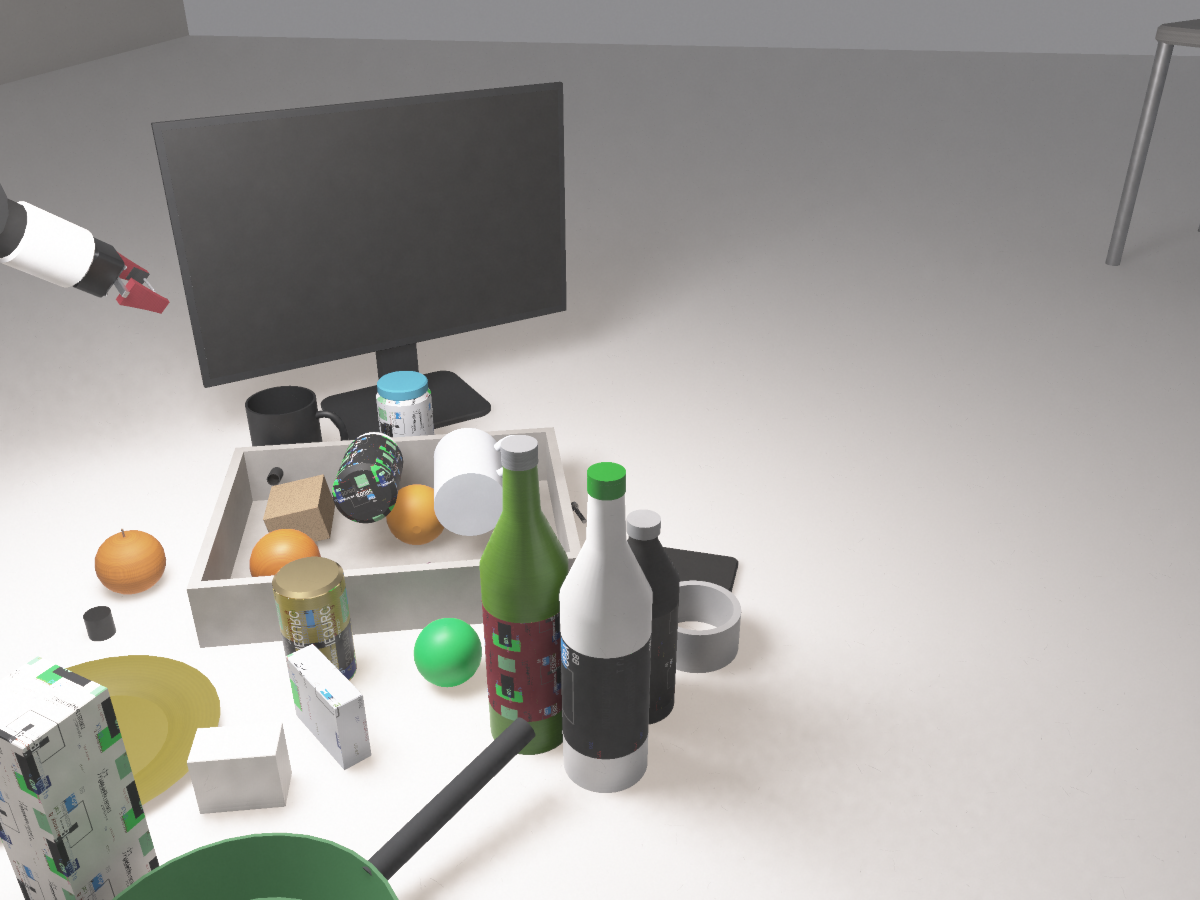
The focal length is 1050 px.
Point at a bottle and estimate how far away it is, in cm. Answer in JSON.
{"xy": [523, 605], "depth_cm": 86.9}
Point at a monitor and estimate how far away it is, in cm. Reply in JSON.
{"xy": [367, 233], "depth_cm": 142.1}
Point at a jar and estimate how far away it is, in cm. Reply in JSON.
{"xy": [368, 478], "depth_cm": 115.2}
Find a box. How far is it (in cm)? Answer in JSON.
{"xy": [301, 507], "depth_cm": 121.8}
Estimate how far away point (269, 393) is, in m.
1.376
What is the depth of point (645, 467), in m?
1.415
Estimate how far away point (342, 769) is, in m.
0.934
